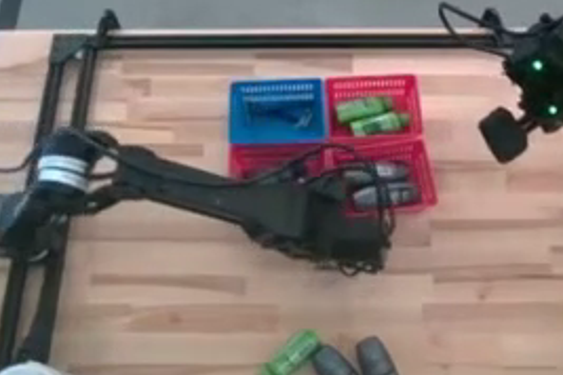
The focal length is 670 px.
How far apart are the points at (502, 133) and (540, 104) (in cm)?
6.1
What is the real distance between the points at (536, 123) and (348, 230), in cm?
28.5
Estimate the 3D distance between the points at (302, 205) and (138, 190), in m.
0.183
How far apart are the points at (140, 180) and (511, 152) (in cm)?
44.6
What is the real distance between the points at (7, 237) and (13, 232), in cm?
1.2
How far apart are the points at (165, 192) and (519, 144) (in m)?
0.436
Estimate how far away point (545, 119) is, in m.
0.845
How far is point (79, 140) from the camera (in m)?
0.732
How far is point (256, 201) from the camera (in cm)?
74.2
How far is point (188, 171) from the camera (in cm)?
71.7
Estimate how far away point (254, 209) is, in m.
0.737
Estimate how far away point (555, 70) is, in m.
0.753
